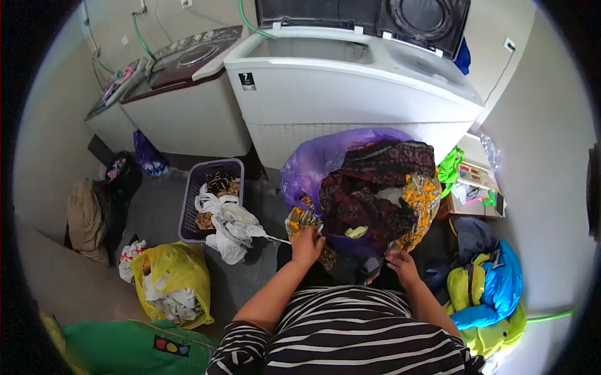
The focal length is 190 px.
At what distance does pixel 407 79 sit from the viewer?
46.4cm

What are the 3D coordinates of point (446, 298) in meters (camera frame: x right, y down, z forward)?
(0.687, 0.535, 0.662)

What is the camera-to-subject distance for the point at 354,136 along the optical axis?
0.55 metres

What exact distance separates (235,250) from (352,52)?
1.25 meters

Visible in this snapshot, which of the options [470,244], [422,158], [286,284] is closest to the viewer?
[286,284]

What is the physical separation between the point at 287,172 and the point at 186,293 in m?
0.82

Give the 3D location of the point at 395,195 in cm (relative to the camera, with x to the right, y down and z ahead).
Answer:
(23.7, 0.9, 49.1)

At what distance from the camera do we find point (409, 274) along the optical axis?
430mm

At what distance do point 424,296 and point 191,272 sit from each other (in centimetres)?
103.1

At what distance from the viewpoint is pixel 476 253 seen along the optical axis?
2.170ft

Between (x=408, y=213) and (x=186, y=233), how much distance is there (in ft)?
3.88

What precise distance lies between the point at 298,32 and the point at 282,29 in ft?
0.34

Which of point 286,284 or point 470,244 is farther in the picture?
point 470,244

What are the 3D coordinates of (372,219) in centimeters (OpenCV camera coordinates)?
(15.8, 6.9, 45.2)

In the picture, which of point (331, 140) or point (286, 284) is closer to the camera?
point (286, 284)

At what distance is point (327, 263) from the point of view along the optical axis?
0.69 meters

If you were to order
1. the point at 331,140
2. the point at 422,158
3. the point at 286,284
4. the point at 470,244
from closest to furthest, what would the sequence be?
the point at 286,284 → the point at 422,158 → the point at 331,140 → the point at 470,244

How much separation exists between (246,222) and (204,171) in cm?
58.0

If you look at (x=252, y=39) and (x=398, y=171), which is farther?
(x=252, y=39)

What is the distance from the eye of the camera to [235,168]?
113.6 centimetres

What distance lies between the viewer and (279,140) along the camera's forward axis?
83.1 cm

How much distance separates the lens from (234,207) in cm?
92.4

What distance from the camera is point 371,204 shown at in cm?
44.7
